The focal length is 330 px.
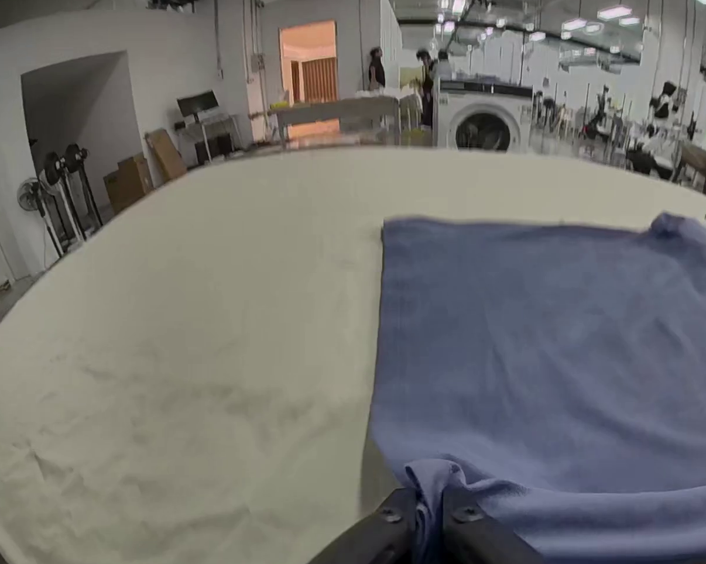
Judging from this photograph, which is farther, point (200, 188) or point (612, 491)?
point (200, 188)

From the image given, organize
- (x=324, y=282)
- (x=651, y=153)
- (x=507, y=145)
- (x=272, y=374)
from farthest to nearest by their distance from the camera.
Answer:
(x=651, y=153)
(x=507, y=145)
(x=324, y=282)
(x=272, y=374)

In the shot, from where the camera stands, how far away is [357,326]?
28.7 centimetres

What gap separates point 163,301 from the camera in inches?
15.00

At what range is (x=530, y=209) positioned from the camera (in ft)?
1.590

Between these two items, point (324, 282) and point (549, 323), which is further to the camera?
point (324, 282)

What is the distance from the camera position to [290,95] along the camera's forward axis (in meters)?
6.435

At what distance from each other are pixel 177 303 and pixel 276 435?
0.790 feet

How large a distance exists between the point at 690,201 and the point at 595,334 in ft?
3.094

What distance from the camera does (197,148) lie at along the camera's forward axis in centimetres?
540.7

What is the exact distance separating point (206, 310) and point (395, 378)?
0.226 m

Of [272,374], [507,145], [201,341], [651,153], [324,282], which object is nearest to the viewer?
[272,374]

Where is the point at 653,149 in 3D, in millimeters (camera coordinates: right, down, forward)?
(4072, -2237, 3229)

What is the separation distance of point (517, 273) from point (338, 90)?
23.410ft

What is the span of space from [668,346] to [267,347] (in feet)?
1.220

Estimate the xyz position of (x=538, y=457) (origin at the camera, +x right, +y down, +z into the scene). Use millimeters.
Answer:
(109, 105, 157)

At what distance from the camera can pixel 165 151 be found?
475.3cm

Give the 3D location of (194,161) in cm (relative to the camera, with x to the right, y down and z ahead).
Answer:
(-291.1, -222.6, 549.1)

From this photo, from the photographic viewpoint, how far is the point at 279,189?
707 millimetres

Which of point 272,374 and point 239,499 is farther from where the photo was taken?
point 272,374

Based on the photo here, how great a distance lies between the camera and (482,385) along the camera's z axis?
21.1cm

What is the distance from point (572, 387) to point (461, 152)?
880mm

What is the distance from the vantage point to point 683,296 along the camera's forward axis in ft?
0.862
